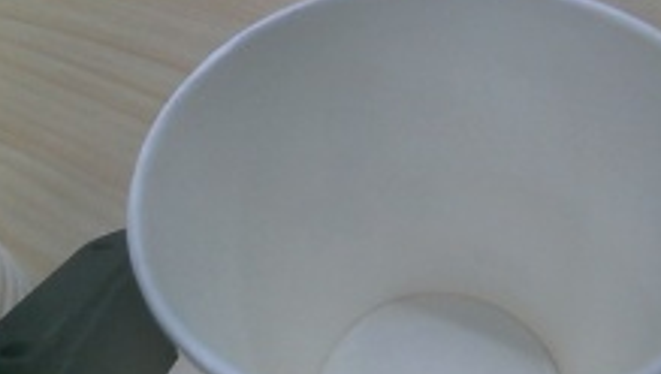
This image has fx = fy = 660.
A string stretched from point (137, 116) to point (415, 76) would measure 5.5 in.
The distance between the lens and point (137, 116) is 8.5 in.
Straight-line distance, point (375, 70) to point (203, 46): 6.0 in.
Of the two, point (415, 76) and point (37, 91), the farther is point (37, 91).
